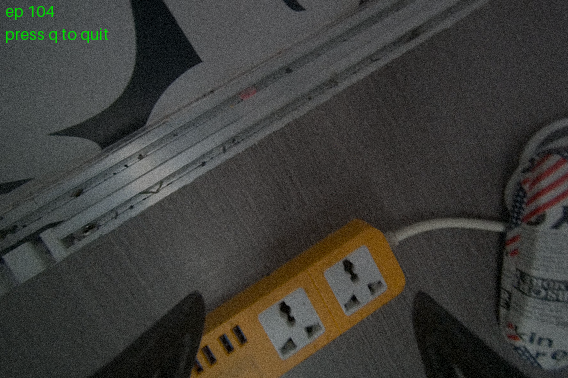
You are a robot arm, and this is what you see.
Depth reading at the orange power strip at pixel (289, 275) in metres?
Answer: About 0.133 metres
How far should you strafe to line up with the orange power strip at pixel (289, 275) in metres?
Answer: Left by 0.008 metres
